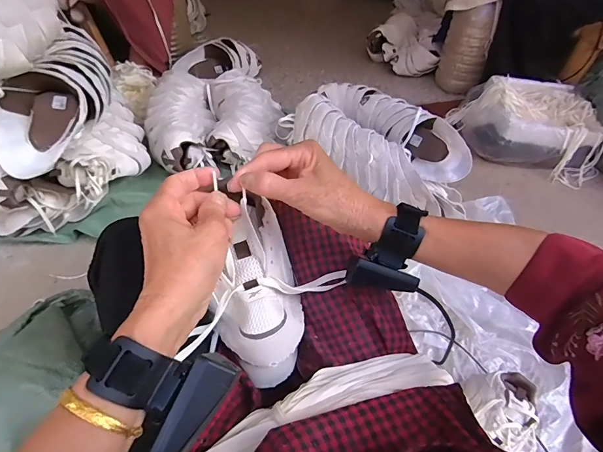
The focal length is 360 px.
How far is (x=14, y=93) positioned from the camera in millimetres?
745

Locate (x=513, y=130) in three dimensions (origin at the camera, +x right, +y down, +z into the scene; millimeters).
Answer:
(658, -297, 1092)

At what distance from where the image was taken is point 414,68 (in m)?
1.474

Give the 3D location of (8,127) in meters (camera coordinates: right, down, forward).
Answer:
(-0.561, -0.189, 0.729)

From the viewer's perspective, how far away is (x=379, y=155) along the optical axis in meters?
0.821

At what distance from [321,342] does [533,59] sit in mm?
1437

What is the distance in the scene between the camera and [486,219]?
1064 mm

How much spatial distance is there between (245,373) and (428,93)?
137.4cm

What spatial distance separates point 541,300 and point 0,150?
891mm

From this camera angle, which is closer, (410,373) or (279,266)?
(410,373)

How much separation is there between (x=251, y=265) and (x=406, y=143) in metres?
0.646

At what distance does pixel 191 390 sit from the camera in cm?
25.0

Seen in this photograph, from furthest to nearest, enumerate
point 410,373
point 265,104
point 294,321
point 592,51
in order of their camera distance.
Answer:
point 592,51
point 265,104
point 294,321
point 410,373

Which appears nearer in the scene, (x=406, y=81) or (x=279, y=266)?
(x=279, y=266)

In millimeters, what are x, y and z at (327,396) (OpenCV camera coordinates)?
(26, 164, 347)

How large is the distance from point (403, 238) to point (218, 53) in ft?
4.104

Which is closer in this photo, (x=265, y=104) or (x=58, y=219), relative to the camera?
(x=58, y=219)

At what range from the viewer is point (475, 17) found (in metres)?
1.233

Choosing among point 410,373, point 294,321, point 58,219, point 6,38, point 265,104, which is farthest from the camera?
point 265,104

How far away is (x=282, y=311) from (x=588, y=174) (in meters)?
1.290

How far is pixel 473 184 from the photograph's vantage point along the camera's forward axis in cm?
114.1

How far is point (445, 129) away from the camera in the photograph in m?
0.874

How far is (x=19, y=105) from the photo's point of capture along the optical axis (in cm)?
75.1
